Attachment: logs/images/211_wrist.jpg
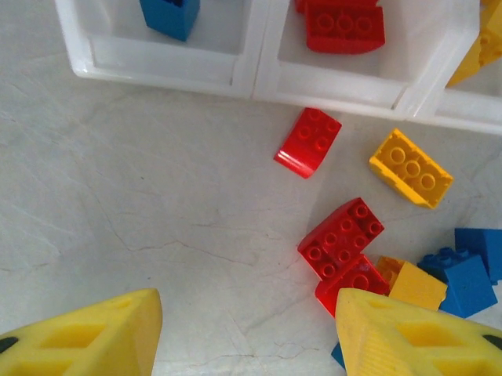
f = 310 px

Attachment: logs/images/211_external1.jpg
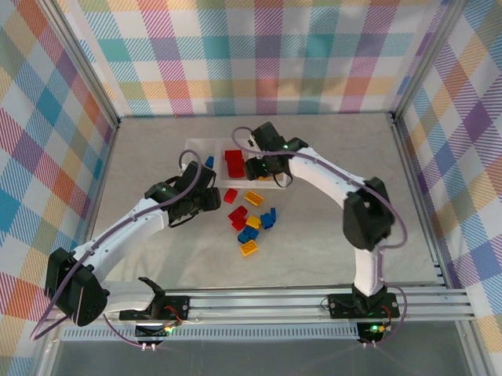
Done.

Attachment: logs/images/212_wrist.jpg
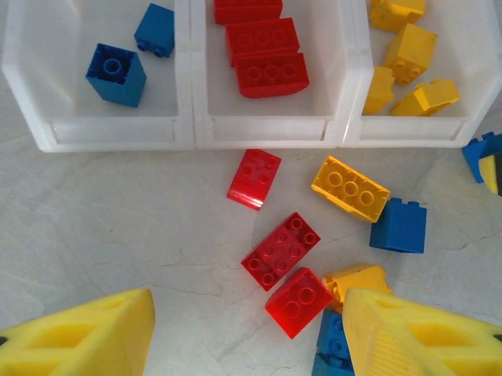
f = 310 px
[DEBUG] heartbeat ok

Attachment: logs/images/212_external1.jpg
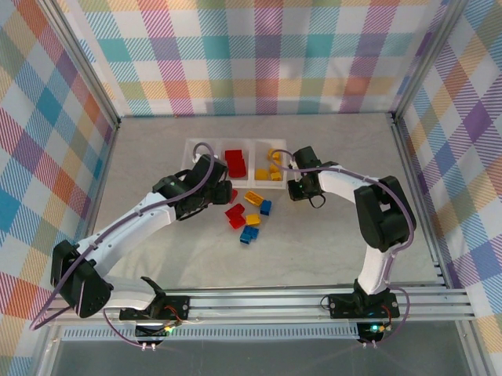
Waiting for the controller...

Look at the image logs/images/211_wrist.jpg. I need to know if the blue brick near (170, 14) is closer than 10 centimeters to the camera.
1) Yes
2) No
2) No
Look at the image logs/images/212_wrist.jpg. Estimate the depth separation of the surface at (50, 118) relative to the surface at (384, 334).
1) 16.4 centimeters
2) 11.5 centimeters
1) 16.4 centimeters
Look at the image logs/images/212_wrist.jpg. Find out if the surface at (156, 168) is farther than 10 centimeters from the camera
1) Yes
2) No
1) Yes
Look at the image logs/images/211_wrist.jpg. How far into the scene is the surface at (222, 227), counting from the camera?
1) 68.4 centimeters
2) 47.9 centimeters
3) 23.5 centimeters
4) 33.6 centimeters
3) 23.5 centimeters
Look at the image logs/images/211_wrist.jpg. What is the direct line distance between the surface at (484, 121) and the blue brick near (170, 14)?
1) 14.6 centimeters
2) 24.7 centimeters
2) 24.7 centimeters
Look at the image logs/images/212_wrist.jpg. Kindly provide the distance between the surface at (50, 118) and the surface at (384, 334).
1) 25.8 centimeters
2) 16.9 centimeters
1) 25.8 centimeters
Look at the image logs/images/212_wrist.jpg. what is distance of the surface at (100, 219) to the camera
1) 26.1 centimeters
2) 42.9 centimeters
1) 26.1 centimeters
